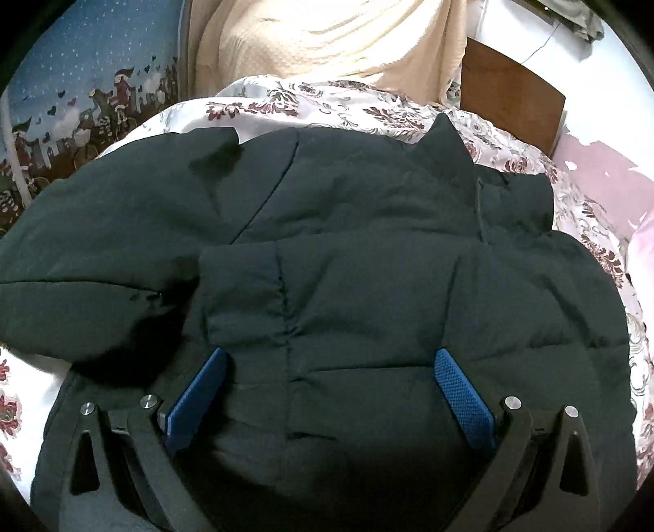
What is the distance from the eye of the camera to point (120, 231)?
10.0cm

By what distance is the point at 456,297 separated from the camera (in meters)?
0.13

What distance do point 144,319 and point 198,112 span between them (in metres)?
0.29

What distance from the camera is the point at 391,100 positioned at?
662 millimetres

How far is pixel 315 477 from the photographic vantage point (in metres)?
0.07

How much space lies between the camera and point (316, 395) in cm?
10.1

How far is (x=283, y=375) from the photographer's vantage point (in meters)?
0.11

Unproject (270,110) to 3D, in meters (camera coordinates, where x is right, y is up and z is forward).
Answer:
(-0.080, 0.230, 0.288)

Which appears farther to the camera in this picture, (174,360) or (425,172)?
(425,172)

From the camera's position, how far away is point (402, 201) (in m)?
0.17

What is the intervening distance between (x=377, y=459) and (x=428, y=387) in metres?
0.04

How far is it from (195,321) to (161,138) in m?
0.17

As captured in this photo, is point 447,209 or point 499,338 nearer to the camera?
point 499,338

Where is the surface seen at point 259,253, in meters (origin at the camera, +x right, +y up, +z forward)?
(-0.033, 0.011, 0.119)

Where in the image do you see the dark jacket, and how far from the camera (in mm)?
(368, 286), 121 mm

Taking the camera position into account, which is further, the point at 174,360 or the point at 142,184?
the point at 142,184

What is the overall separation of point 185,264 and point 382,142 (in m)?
0.22

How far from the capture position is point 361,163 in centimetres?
19.4
